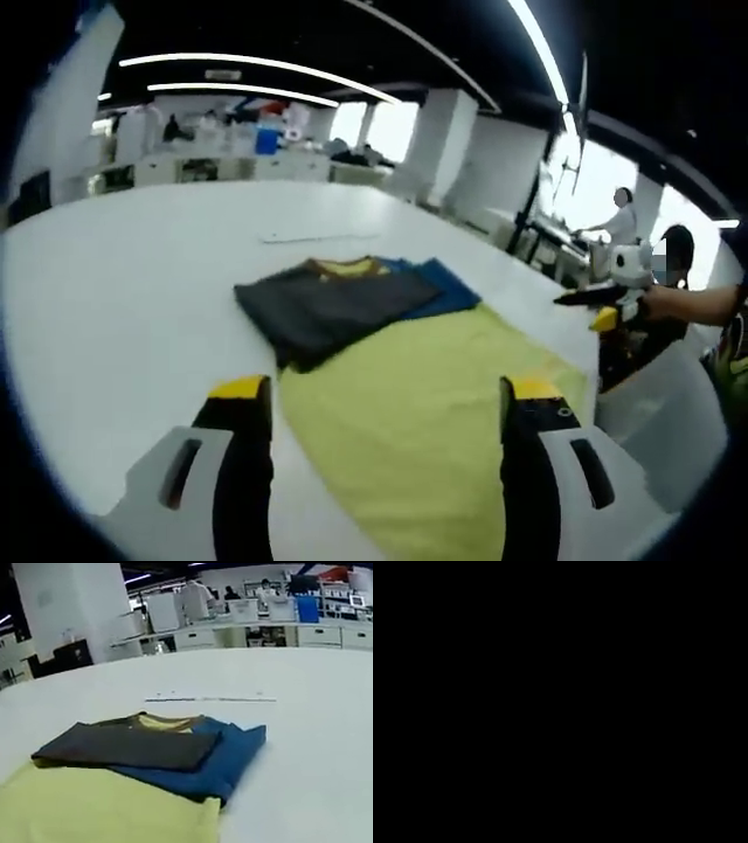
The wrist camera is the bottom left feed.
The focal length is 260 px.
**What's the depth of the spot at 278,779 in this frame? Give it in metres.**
0.271 metres.

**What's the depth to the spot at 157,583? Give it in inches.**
238.2 inches.

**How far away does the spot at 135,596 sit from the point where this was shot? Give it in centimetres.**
576.7 centimetres.

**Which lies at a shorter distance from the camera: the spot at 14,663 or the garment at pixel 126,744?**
The garment at pixel 126,744.

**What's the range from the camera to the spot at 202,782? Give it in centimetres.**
27.0 centimetres.

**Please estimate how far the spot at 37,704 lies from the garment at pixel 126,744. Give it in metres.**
0.595 metres.

